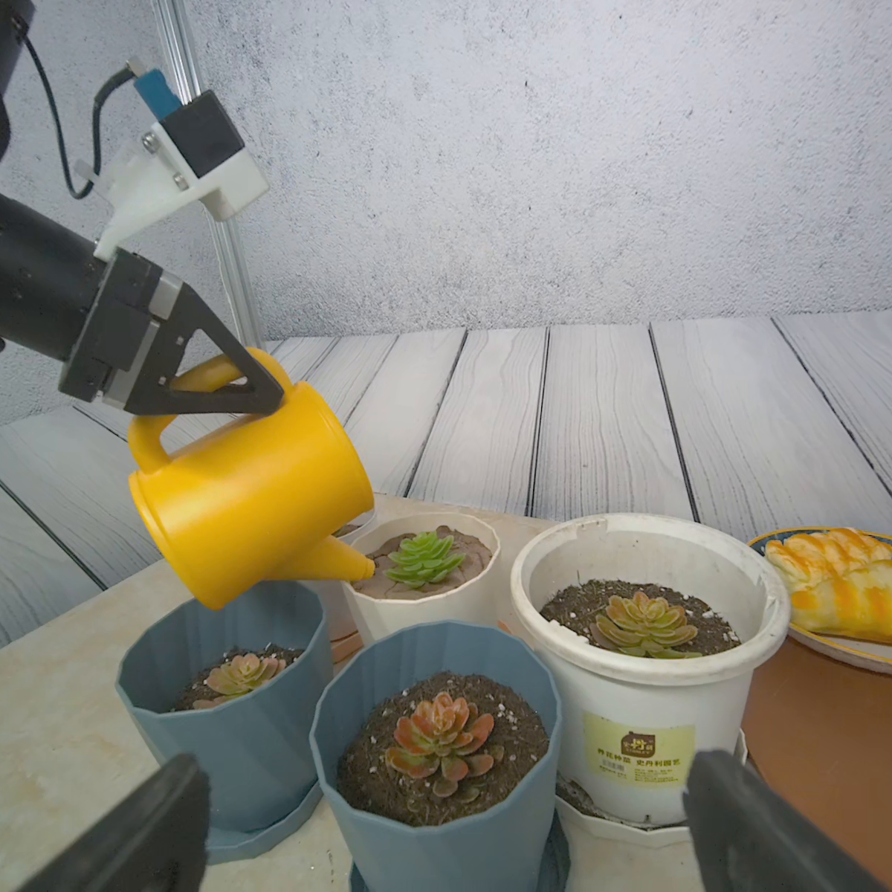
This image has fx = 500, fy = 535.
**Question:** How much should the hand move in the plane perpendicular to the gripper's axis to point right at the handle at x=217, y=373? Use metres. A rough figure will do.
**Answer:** I'd say 0.13 m to the left and 0.01 m up.

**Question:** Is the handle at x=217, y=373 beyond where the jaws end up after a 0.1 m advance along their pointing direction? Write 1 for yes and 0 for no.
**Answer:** 1

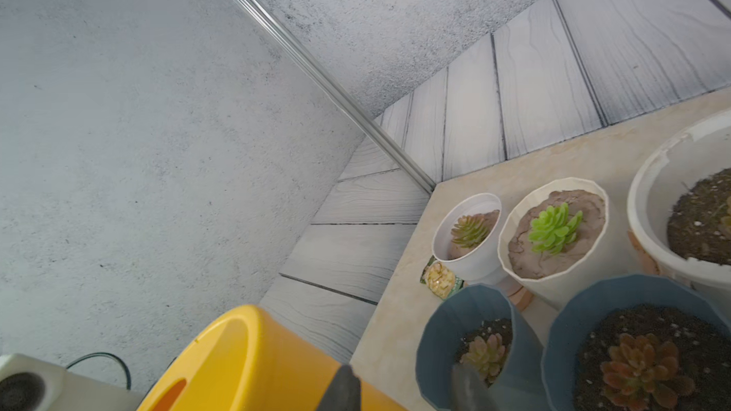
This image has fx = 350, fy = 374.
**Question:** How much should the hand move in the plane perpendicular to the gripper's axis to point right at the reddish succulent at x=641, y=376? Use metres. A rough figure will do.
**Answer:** I'd say 0.18 m to the right and 0.15 m down.

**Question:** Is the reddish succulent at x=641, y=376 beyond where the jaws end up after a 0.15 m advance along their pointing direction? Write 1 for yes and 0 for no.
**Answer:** 0

